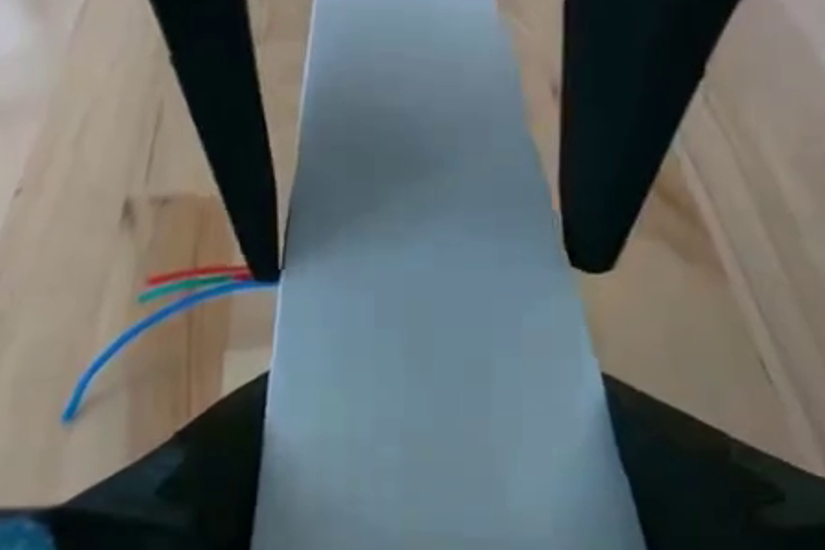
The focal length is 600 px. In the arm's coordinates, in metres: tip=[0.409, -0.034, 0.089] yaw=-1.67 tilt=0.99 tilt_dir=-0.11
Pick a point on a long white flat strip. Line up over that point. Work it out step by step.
Long white flat strip: pixel (419, 314)
Spot straight below the gripper: (435, 386)
Gap right in the image ≈ -0.003 m
Gap up in the image ≈ 0.004 m
Image right, in the arm's axes = (cos(yaw), sin(yaw)) = (cos(-1.67), sin(-1.67)) = (-0.099, -0.995)
Image up, in the arm's axes = (-sin(yaw), cos(yaw)) = (0.995, -0.099)
Move = gap right * image right + gap up * image up = -0.003 * (-0.099, -0.995) + 0.004 * (0.995, -0.099) = (0.004, 0.003) m
Target = tip + move = (0.409, -0.034) + (0.004, 0.003) = (0.413, -0.031) m
Length of the move = sqrt(0.004^2 + 0.003^2) = 0.005 m
Lined up before moving (within 0.02 m)? 0.005 < 0.02, so yes
